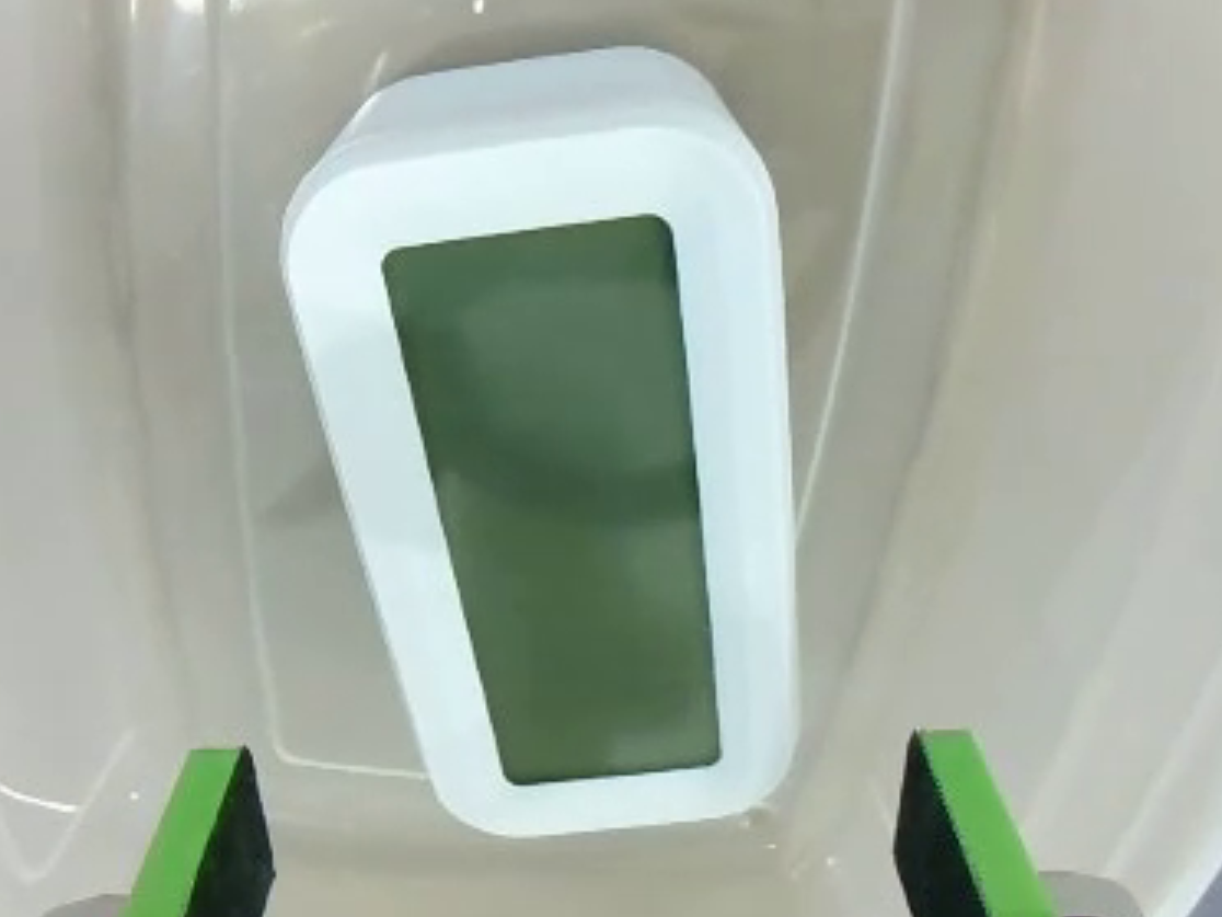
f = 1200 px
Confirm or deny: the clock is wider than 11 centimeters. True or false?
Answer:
false
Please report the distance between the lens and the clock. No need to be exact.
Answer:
Estimated at 19 centimeters.
